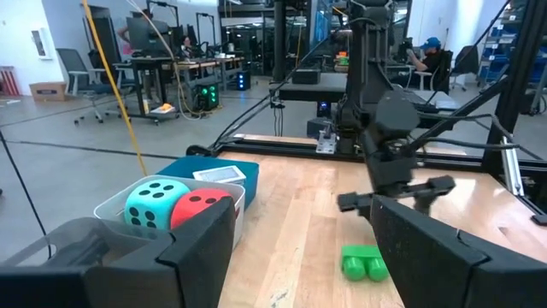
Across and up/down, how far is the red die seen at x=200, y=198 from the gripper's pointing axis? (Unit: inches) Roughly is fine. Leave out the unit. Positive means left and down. +5, +6
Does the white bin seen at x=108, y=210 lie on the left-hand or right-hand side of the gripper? left
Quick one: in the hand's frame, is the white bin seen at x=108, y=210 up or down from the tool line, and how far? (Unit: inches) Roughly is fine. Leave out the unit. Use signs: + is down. +6
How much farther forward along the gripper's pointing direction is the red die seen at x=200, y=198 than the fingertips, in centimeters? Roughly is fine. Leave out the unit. 28
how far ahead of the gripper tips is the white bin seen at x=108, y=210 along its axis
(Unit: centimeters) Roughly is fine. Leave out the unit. 26
